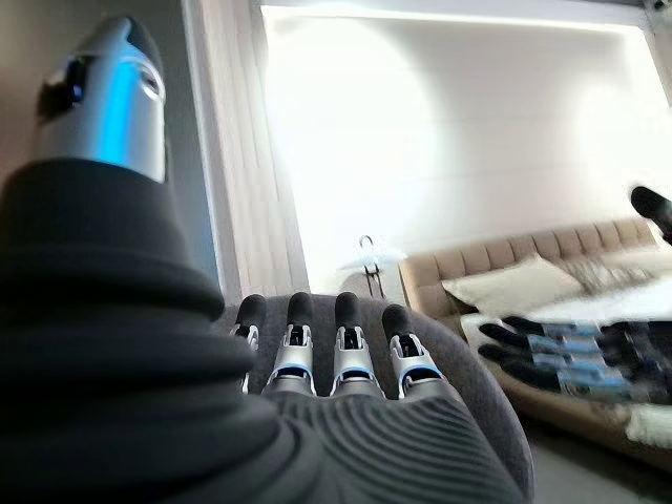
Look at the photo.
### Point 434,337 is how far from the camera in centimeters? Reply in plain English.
Roughly 65.6 centimetres from the viewpoint.

